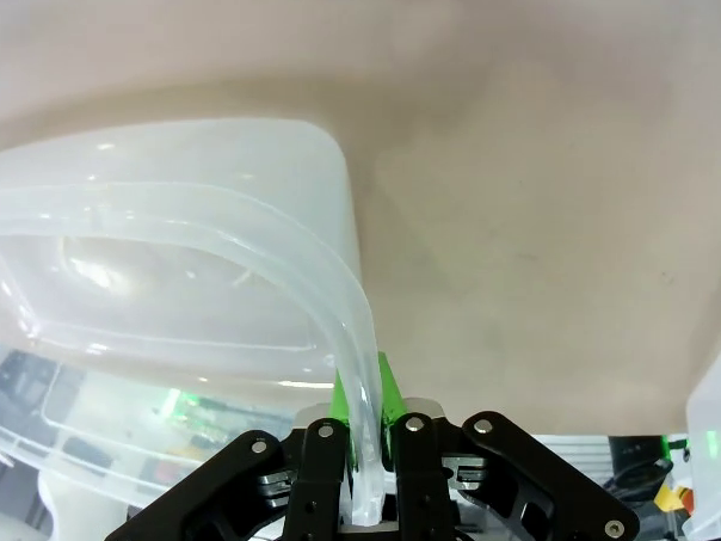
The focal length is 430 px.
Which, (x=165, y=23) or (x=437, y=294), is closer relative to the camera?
(x=165, y=23)

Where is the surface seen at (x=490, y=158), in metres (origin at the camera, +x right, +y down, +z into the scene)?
(0.050, -0.043, 0.159)

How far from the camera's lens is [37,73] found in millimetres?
154

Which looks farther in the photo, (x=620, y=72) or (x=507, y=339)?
(x=507, y=339)

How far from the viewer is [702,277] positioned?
0.172m

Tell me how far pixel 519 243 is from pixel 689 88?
0.101 meters

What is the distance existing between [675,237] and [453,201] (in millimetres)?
108

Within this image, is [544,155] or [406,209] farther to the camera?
[406,209]

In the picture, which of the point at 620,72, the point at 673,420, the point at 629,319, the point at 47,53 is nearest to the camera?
the point at 620,72

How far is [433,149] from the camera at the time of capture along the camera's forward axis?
160mm

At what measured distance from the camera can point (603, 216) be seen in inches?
6.49

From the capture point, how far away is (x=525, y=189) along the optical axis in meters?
0.164

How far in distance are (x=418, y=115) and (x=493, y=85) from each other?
0.030 metres

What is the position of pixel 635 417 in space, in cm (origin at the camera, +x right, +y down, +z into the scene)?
(19.5, 10.2, 25.1)

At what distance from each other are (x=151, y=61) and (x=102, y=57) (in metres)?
0.027

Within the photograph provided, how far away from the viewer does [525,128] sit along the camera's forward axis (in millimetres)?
148

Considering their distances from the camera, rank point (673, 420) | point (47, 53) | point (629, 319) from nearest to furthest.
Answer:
point (47, 53) → point (629, 319) → point (673, 420)

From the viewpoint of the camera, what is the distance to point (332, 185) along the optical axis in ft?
0.565

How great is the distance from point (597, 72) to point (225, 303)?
0.204 m

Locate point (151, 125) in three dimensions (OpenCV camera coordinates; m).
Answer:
(-0.092, -0.064, 0.169)

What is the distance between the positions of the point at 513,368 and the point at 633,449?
1.113ft

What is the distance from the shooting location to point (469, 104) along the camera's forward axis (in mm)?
147

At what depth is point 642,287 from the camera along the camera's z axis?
183 millimetres
